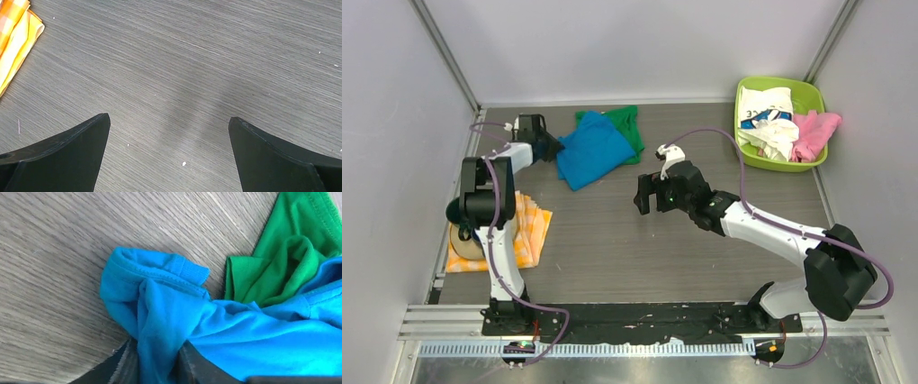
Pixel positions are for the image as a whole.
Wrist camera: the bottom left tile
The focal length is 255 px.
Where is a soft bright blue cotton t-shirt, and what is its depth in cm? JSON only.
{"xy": [266, 341], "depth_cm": 16.2}
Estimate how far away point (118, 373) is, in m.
0.09
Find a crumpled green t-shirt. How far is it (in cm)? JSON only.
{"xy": [292, 244], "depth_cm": 19.0}
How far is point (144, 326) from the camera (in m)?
0.12
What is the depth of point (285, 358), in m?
0.17
